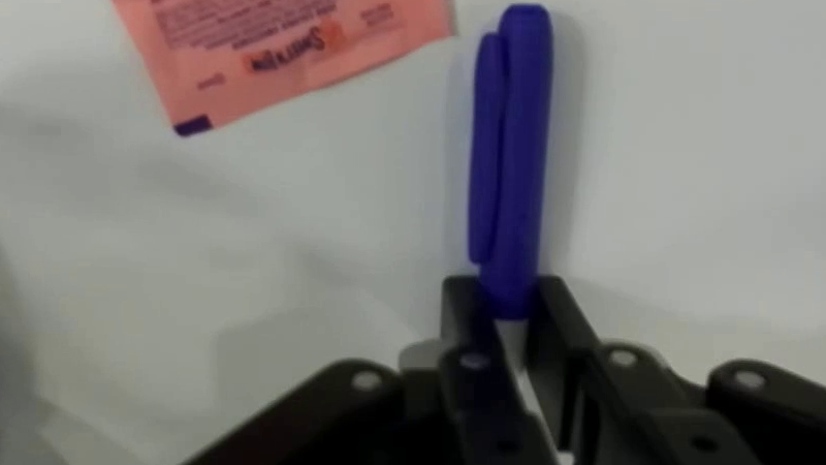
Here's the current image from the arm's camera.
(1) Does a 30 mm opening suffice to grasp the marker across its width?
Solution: Yes
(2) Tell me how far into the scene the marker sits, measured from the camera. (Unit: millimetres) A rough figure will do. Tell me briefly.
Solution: Depth: 146 mm.
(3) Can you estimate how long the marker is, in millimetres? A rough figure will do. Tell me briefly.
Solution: 64 mm end to end.
